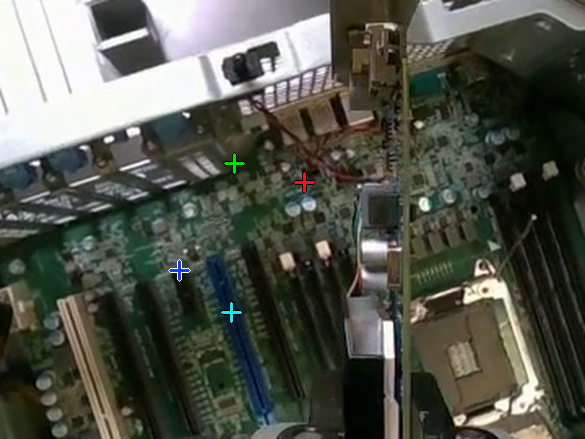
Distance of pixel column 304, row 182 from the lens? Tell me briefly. About 14.4 inches.
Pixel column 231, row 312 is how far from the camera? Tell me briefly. Estimated at 13.9 inches.
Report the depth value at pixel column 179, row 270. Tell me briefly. About 14.3 inches from the camera.
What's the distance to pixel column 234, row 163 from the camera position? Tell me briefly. 13.5 inches, roughly.
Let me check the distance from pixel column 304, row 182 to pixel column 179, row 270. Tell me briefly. Around 3.4 inches.
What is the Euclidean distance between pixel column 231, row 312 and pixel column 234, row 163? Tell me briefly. The distance is about 3.2 inches.
